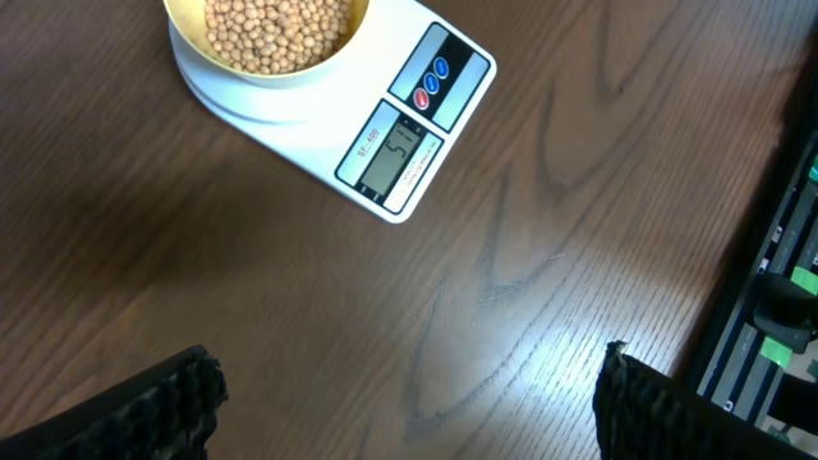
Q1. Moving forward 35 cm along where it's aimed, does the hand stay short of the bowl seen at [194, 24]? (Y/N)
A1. N.

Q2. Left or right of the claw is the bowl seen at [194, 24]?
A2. Hmm, left.

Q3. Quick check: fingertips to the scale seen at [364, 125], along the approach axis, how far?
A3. Around 9.1 in forward.

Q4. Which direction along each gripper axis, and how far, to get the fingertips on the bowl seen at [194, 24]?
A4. It's 5.2 in left, 2.9 in up and 8.2 in forward in the gripper's frame.

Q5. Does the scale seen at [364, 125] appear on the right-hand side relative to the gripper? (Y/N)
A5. N.

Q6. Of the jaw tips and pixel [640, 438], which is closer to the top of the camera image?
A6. The jaw tips are closer to the top edge than pixel [640, 438].

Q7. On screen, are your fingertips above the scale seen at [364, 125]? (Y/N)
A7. N.

